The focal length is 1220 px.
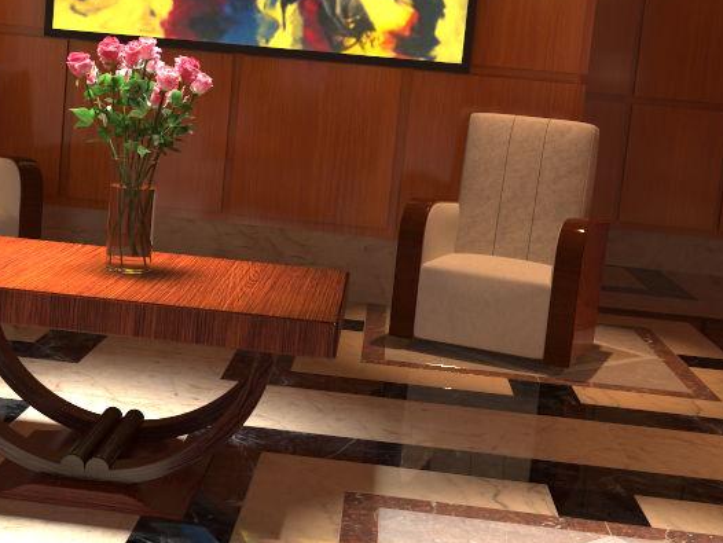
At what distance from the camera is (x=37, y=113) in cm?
573

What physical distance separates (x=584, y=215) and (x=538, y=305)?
575 mm

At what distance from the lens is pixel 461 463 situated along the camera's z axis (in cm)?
357

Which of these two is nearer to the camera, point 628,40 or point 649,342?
point 649,342

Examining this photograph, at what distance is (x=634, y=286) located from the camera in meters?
7.22

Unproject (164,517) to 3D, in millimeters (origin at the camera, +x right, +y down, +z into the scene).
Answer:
(-470, 585, 2900)

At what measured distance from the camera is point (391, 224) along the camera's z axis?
19.0 feet

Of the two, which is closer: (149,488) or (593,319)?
(149,488)

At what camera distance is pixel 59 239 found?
587cm

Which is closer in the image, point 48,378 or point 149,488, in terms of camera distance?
point 149,488

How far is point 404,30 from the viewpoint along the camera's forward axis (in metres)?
5.56

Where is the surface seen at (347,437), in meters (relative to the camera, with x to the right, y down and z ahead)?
(-0.05, 0.50, 3.70)

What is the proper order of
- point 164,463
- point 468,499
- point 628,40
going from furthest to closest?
point 628,40, point 468,499, point 164,463

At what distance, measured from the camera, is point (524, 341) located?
4.80 meters

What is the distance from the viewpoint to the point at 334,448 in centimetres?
358

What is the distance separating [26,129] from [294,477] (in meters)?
3.10

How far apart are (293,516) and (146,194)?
877mm

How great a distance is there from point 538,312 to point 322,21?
5.76ft

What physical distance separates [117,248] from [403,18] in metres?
2.86

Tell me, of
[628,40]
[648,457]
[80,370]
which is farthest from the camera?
[628,40]

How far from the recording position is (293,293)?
3.02 m

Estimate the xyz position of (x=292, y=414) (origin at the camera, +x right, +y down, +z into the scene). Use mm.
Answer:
(-222, 452, 3875)

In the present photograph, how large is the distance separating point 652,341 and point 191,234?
2.20 meters
